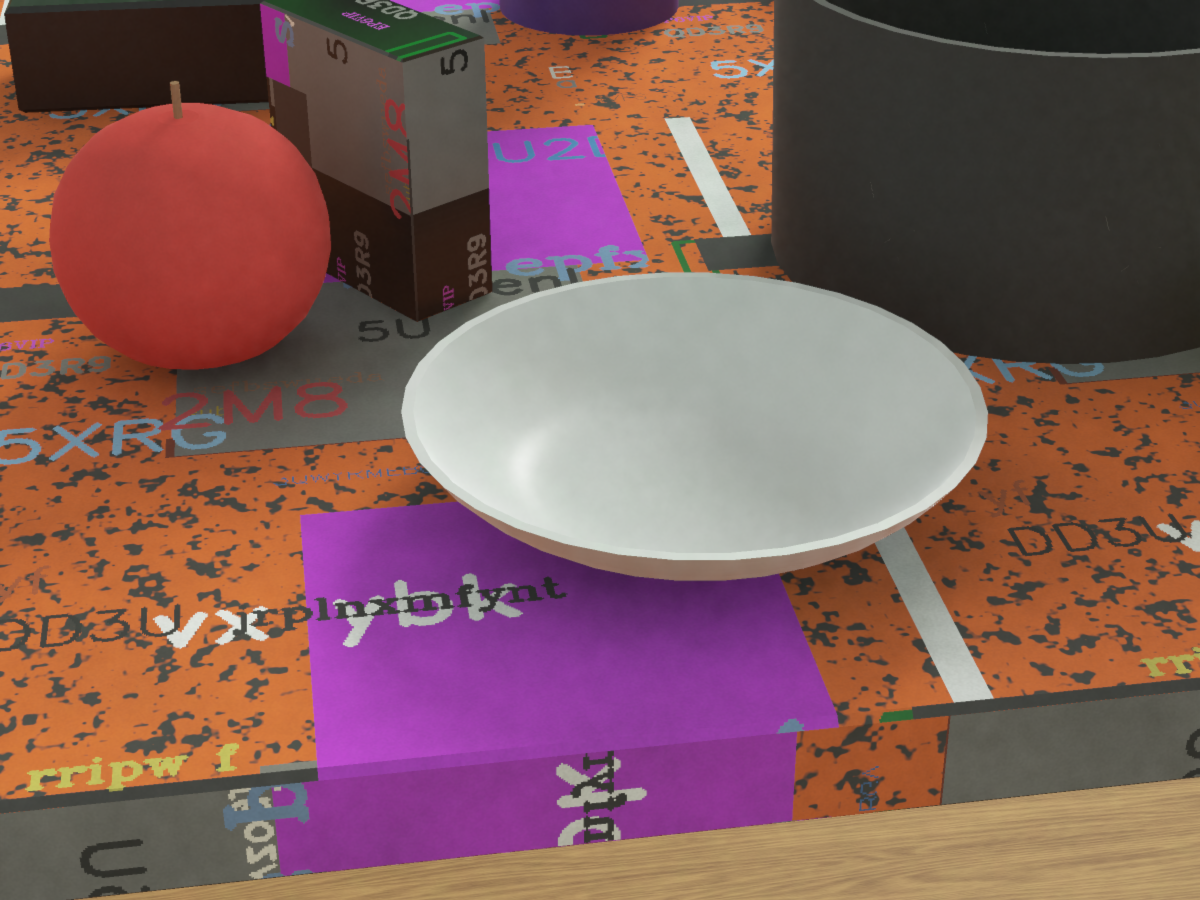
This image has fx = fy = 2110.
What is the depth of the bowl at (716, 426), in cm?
53.3
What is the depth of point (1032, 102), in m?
0.579
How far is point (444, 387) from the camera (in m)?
0.564
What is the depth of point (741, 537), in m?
0.533
